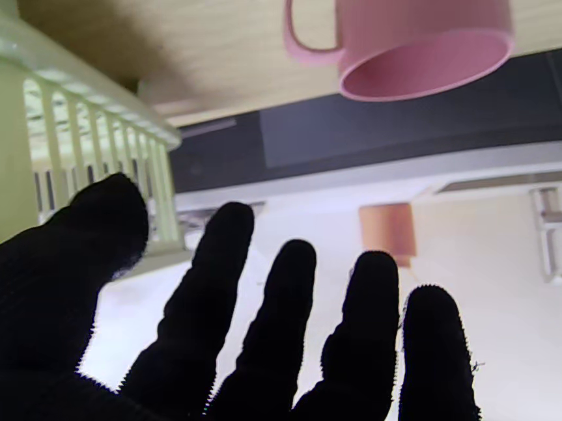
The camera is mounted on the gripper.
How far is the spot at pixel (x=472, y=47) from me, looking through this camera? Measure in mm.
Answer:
196 millimetres
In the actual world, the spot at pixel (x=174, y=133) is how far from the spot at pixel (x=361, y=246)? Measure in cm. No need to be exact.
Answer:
32 centimetres
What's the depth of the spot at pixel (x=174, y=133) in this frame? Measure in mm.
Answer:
359 millimetres
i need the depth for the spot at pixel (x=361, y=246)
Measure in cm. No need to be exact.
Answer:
54 centimetres
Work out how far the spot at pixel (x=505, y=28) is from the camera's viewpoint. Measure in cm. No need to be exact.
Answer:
16 centimetres
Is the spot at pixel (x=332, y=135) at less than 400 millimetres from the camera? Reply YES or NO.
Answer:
NO
